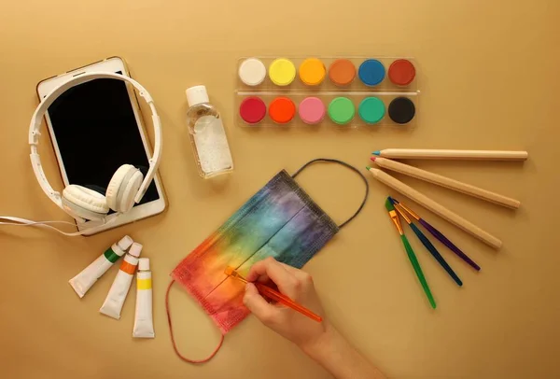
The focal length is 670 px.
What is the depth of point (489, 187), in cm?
78.8
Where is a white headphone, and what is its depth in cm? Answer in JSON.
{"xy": [120, 180], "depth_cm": 71.6}
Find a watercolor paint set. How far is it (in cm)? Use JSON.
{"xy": [327, 91], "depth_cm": 78.6}
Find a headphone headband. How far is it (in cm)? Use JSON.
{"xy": [59, 92], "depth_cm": 74.6}
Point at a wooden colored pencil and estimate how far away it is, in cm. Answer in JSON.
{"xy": [451, 154], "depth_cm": 77.3}
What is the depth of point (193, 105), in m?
0.756
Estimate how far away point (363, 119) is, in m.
0.777
